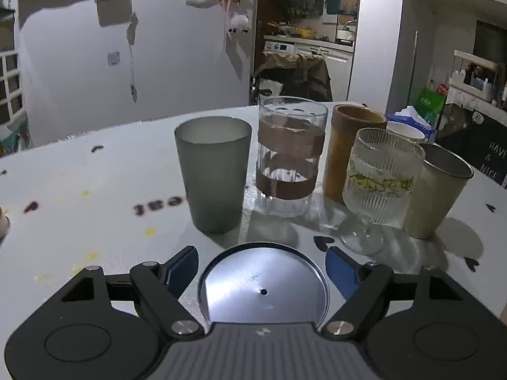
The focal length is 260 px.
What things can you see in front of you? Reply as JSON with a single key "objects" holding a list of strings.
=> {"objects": ["frosted grey tumbler", "clear glass with brown bands", "brown cup", "stemmed ribbed glass", "metallic-looking tapered cup", "round silver disc with a dark rim", "white table"]}
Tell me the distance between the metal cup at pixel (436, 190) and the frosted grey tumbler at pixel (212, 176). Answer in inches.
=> 9.3 inches.
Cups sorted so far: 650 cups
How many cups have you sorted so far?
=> I have sorted 650 cups so far.
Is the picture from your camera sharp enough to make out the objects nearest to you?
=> Yes, the nearby objects are clear enough to make out, though the image is a little soft and grainy.
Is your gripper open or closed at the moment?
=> It is open.
